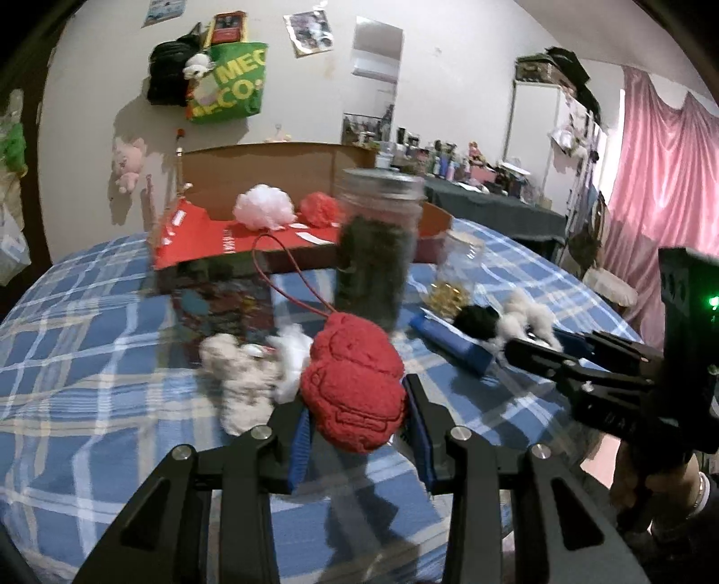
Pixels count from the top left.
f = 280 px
Between the surface at x=563, y=285 and the surface at x=526, y=204, which is nearer the lens?
Answer:
The surface at x=563, y=285.
What is the depth value of the surface at x=200, y=347, in mm?
Answer:
162 mm.
camera to the surface at x=253, y=322 distance pls
I need it in mm.
Answer:
174 mm.
